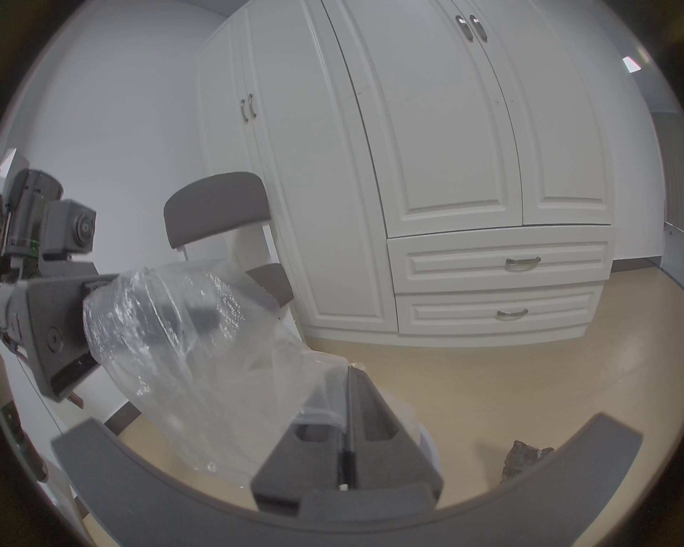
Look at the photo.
How far is pixel x=245, y=137 to pixel x=397, y=161 in millimeters? No need to be exact. Digits only. 593
For this image, determine the depth of pixel x=245, y=137. [millimeters] No need to be exact. Digits only. 573
What's the camera's distance to pixel x=383, y=253 in millimeters? No need to be exact. Digits only. 568
How far does pixel x=498, y=171 lie from the point of view of this shot in millimeters? No need to be exact. Digits only. 348
What is the Euclidean distance between pixel x=422, y=360 and pixel x=411, y=290 in millimeters? No need to be exact. Digits only. 276
